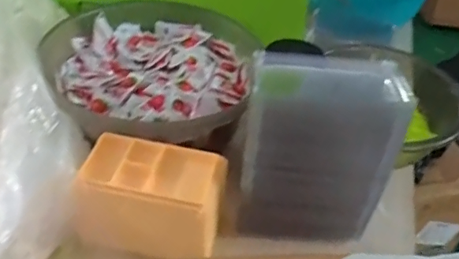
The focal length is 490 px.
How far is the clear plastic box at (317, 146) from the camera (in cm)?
49.6
